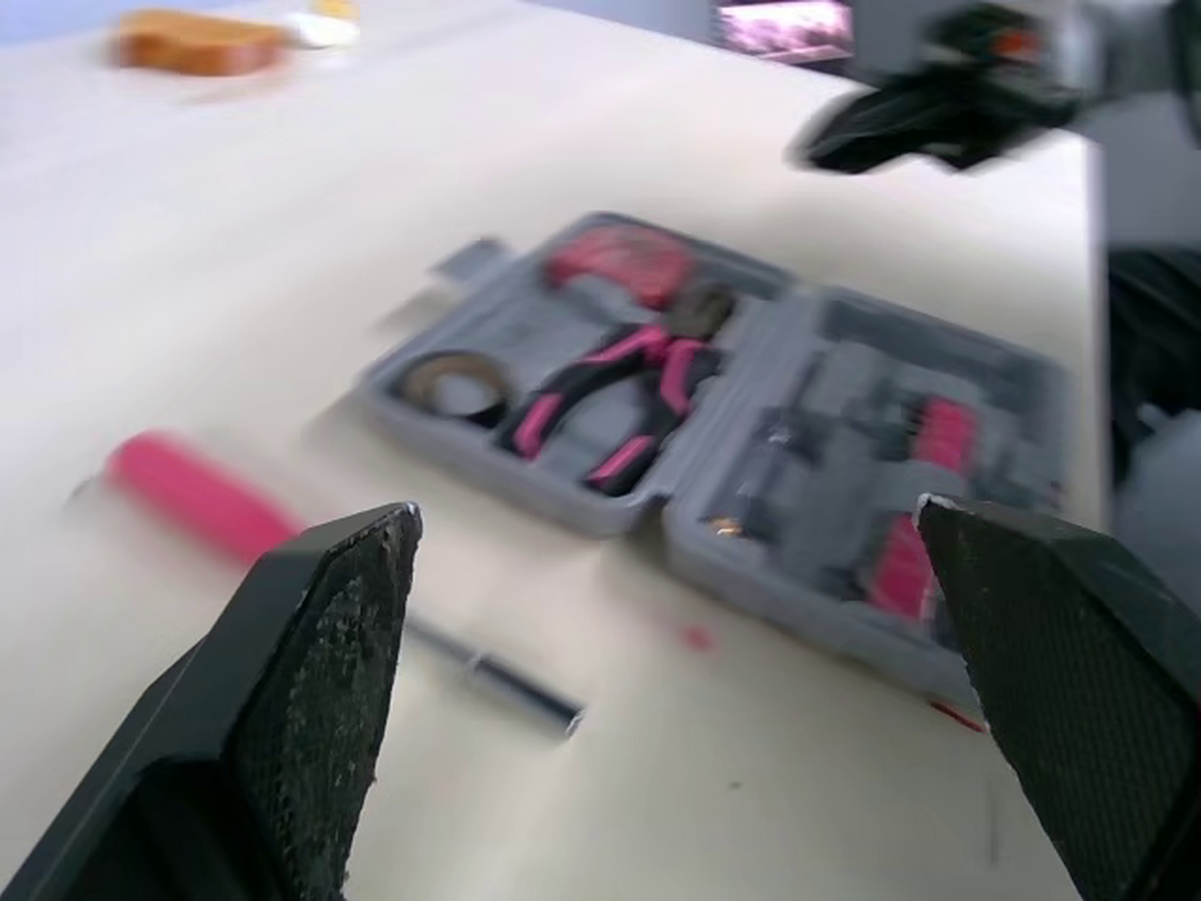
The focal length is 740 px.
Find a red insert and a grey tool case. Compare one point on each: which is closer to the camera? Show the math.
Red insert: at (635, 258), depth ≈ 35.0 cm
Grey tool case: at (849, 404), depth ≈ 29.7 cm
Comparison: 29.7 < 35.0
Closer to the camera: grey tool case
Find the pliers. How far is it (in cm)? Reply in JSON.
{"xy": [668, 351], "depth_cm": 29.8}
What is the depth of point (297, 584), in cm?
6.9
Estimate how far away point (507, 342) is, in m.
0.295
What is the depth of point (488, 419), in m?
0.257
